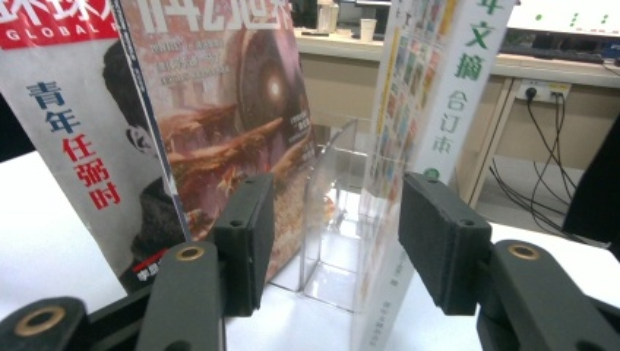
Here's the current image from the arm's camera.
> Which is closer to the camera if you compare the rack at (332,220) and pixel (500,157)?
The rack at (332,220)
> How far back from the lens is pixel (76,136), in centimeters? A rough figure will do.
23 centimeters
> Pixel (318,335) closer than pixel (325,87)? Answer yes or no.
Yes
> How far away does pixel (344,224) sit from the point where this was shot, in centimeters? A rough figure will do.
37 centimeters
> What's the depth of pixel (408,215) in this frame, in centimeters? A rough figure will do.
10 centimeters
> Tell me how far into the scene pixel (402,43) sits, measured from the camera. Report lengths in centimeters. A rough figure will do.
24 centimeters
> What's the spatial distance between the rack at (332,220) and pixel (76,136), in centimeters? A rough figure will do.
25 centimeters
